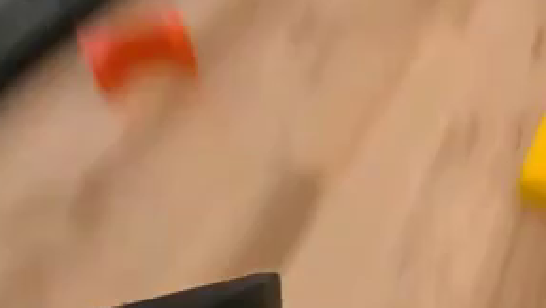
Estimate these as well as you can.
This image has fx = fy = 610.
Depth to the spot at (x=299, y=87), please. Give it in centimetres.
roughly 39.0 cm
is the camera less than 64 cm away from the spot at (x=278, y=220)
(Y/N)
Y
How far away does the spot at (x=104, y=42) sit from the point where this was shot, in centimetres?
roughly 39.8 cm
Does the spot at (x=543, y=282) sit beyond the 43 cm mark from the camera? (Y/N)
N
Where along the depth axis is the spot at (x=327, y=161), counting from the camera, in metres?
roughly 0.348 m
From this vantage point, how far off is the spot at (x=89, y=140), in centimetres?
roughly 38.9 cm
